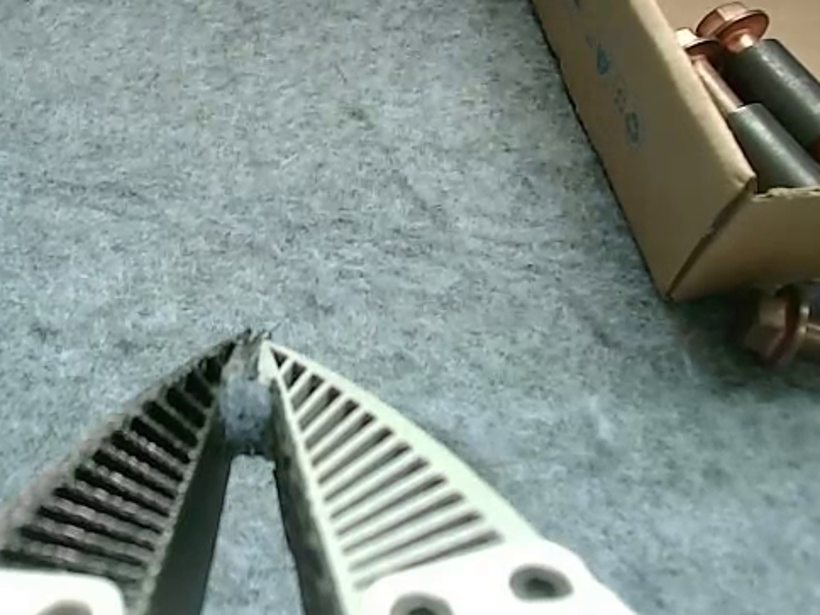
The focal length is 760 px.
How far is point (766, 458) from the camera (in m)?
0.173
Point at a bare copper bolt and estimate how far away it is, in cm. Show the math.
Position in the image: (781, 334)
Edges: (790, 361), (794, 286)
Span in pixels = sqrt((794 - 790)^2 + (361 - 286)^2) = 75 px
Actual span ≈ 1.8 cm
Depth = focal length * actual span / span in pixels = 760 * 1.8 / 75 = 18.2 cm
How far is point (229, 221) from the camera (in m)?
0.223
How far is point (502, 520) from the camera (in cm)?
8.6
